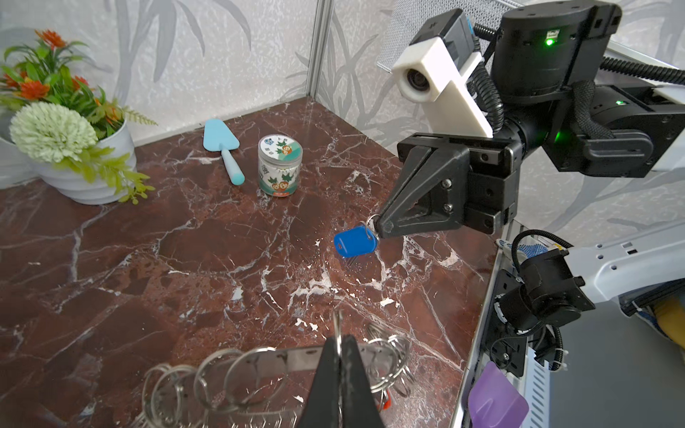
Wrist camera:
If the potted plant near x=74, y=148 drifted to the right in the image, would it gain clearance from the lidded jar near x=279, y=164? Format: JSON
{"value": "no"}

Which way must the camera pan, right or left, for the potted plant near x=74, y=148 to leave the frame without ever passing the middle? Format: JSON
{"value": "right"}

Seen from the wrist camera, should the robot steer its gripper right or left to retreat from the lidded jar near x=279, y=164? Format: JSON
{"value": "right"}

